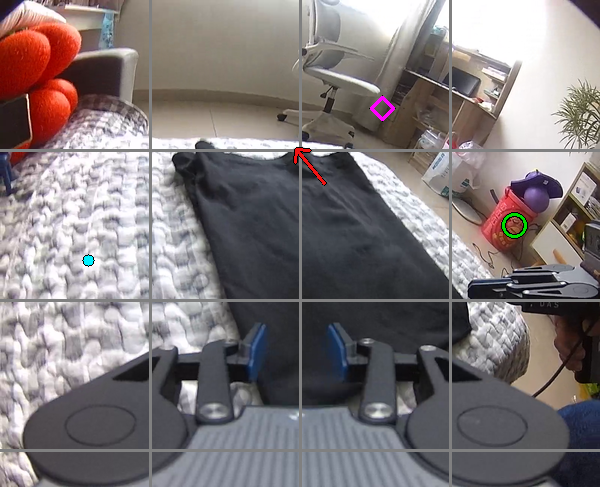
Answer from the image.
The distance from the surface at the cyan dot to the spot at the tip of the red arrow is 30.7 centimeters.
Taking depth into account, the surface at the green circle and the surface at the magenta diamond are 145.9 centimeters apart.
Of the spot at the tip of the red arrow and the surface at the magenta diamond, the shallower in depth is the spot at the tip of the red arrow.
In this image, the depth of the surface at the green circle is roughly 130.3 centimeters.
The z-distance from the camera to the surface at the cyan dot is 19.0 centimeters.
